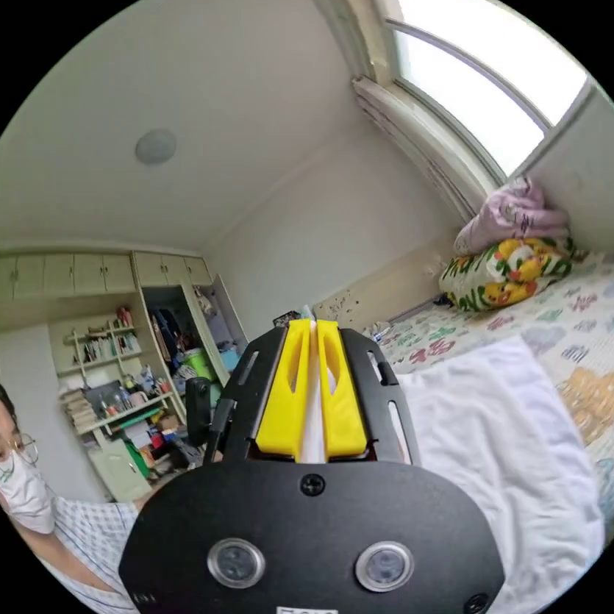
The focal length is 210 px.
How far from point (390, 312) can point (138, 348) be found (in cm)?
403.7

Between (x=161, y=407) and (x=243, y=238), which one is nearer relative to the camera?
(x=161, y=407)

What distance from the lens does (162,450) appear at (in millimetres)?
2096

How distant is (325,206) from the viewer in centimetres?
309.5

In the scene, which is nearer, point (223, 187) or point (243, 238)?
point (223, 187)

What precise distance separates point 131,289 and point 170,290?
731 millimetres

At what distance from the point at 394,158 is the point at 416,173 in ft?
1.37

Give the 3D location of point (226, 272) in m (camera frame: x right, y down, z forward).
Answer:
(-1.616, -0.704, 3.956)

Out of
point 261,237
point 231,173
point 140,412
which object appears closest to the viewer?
point 140,412

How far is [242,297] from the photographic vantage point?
12.478 feet

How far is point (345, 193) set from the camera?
116.06 inches

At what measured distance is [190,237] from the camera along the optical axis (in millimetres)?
3536

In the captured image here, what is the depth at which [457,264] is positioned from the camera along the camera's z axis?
1628 millimetres

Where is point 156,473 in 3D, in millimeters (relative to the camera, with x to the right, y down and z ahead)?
(-2233, 2335, 1900)

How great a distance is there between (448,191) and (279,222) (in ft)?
8.55

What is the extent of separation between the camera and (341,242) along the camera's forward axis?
3.04 meters

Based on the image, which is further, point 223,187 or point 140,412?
point 223,187

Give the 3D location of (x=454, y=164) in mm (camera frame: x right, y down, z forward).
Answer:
(1330, -1349, 1361)

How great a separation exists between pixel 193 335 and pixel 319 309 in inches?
90.87

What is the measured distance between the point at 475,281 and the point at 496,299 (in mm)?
214

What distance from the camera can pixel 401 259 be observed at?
2.74 meters

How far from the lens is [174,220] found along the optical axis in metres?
2.96

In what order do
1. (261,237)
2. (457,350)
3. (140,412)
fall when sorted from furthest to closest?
1. (261,237)
2. (140,412)
3. (457,350)
